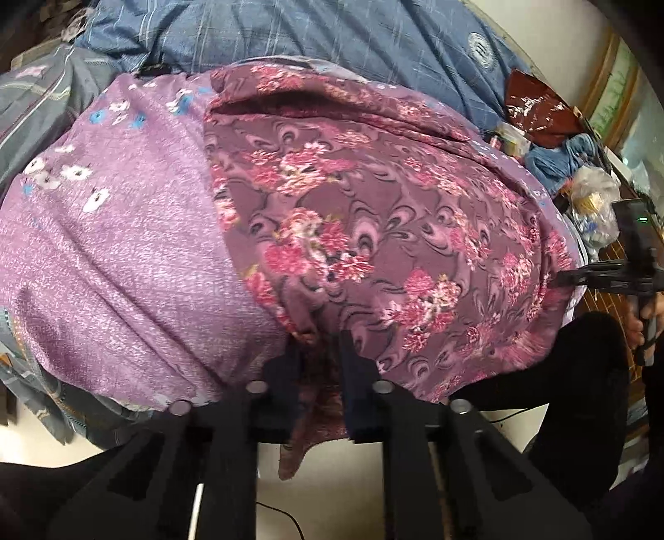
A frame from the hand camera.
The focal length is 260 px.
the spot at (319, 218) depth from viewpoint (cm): 12.9
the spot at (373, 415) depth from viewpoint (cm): 7.2
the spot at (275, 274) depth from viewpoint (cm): 11.1
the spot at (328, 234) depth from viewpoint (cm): 12.7
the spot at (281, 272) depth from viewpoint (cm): 11.2
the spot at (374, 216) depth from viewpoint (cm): 14.1
